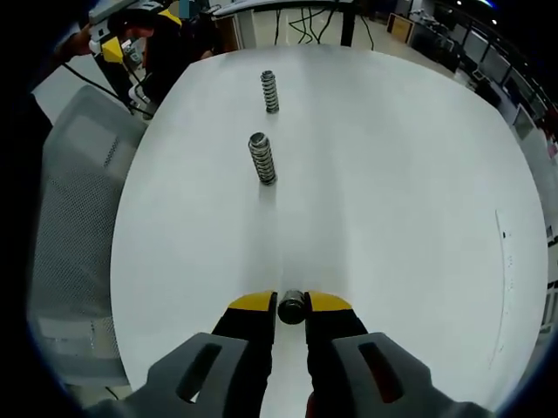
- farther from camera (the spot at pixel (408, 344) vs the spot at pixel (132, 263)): The spot at pixel (132, 263).
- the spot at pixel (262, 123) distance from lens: 20.2 cm.
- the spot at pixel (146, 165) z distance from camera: 19.7 cm.
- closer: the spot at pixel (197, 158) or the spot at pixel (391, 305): The spot at pixel (391, 305).
